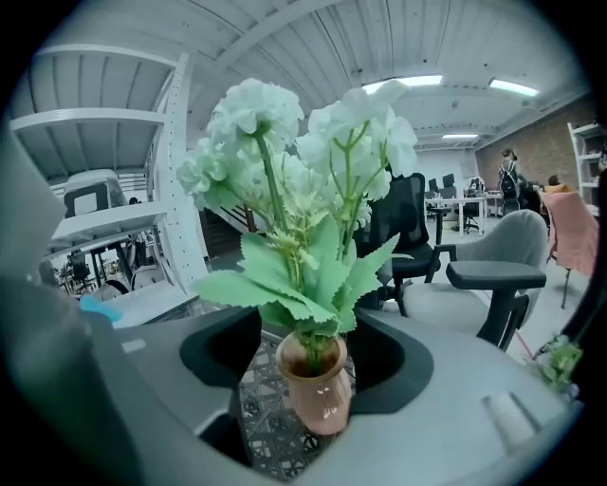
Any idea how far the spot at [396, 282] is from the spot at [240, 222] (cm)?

approx 459.6 cm

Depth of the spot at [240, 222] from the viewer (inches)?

Its depth is about 177.3 in.

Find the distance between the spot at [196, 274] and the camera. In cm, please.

I'd estimate 55.8 cm.

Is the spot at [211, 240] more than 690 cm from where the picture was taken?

No.

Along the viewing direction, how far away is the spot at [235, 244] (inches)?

I'd say 154.2 in.

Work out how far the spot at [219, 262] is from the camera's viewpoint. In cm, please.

About 264.7 cm.

